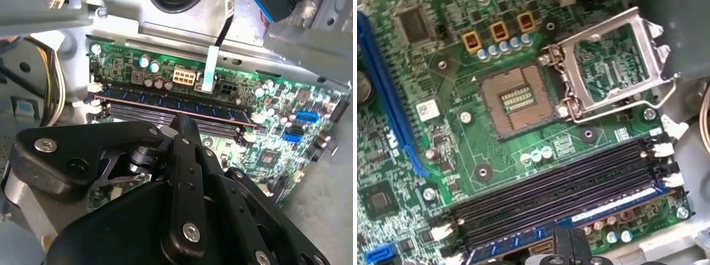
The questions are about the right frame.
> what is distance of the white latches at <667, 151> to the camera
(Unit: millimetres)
approximately 201 mm
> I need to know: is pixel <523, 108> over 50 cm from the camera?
no
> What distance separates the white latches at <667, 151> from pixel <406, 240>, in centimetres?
approximately 18.2 cm
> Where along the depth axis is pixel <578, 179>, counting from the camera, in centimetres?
approximately 21.5 cm
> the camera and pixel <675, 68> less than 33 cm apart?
yes
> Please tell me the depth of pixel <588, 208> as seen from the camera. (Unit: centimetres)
approximately 21.3 cm
